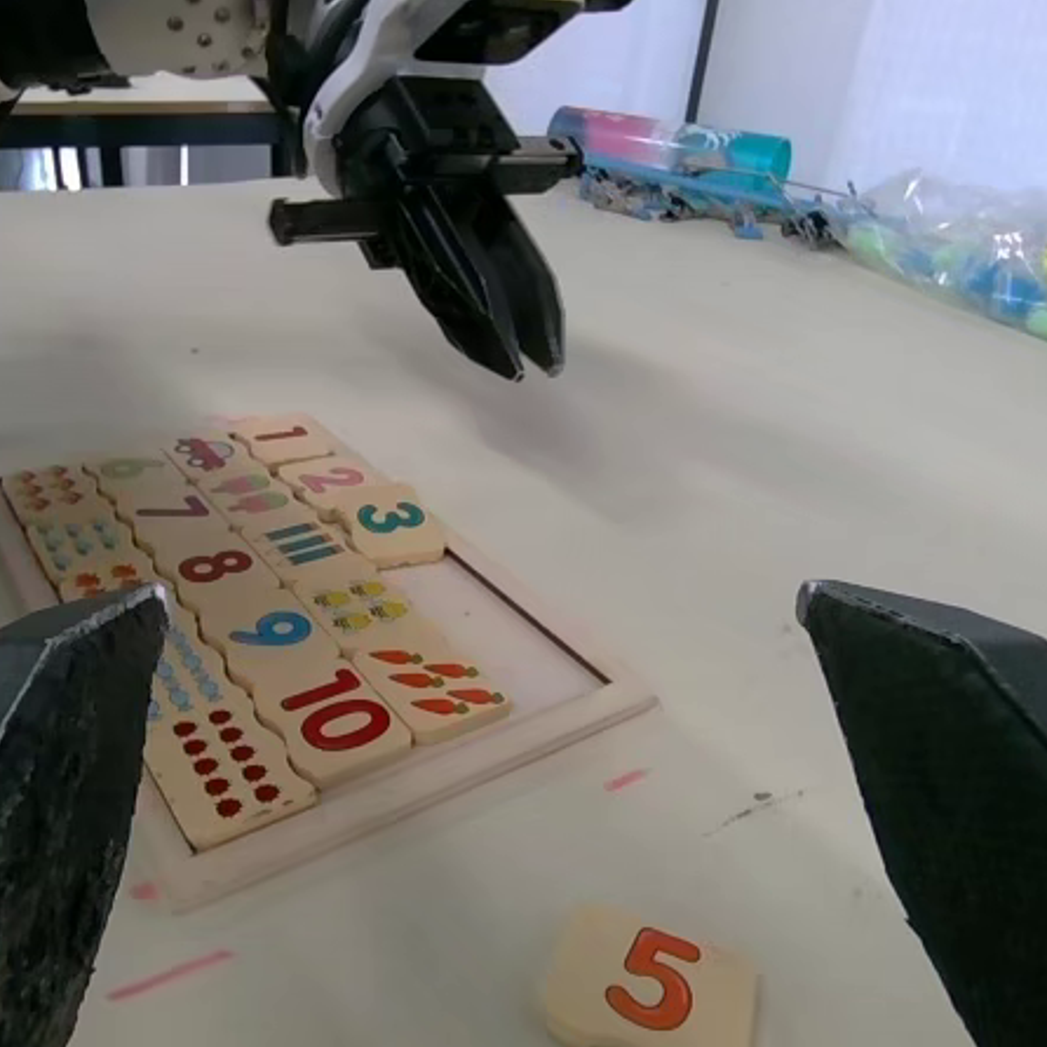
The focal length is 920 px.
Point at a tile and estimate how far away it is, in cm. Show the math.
Pixel: (660, 1001)
Opposite edges: (555, 965), (750, 1040)
Size in pixels = √((750 − 555)² + (1040 − 965)²) = 209 px
Actual size ≈ 3.5 cm
Distance = focal length × actual size / size in pixels = 920 × 3.5 / 209 = 15.4 cm
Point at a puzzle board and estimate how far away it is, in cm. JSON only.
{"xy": [357, 667], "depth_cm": 23.1}
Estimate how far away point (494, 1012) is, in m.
0.161
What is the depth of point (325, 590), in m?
0.261
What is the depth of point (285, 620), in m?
0.246
